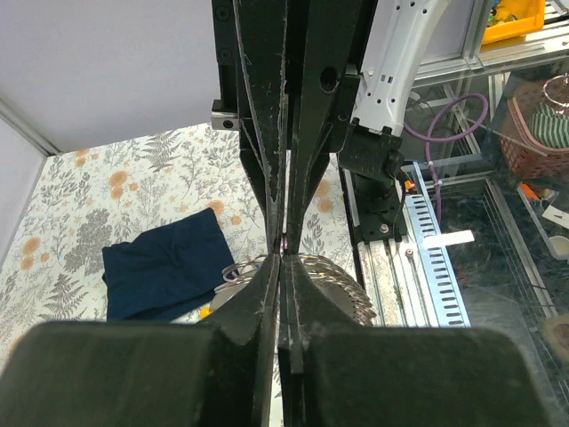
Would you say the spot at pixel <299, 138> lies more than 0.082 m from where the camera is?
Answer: yes
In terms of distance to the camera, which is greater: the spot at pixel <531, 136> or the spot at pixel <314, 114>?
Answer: spot at pixel <531, 136>
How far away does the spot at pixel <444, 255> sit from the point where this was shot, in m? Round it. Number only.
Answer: 0.52
